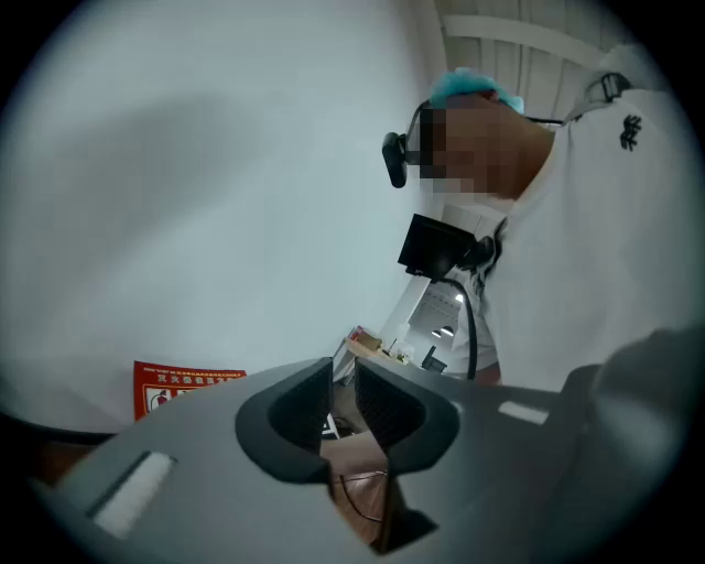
What distance separates the spot at pixel (251, 282) from the camera?

43.5 centimeters

What distance separates the spot at pixel (409, 306) from the camera?

163.4 centimeters

What distance separates the spot at pixel (250, 355) from the camera?

52.7 centimeters

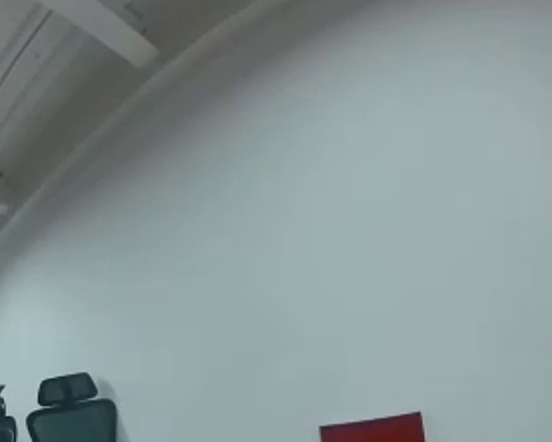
What distance separates the spot at pixel (379, 379) from the camera?

79.7 centimeters

What distance separates the spot at pixel (313, 357) from the camera?

85.6 centimeters

What distance separates the spot at pixel (216, 333) from the camera?

94.5 centimeters

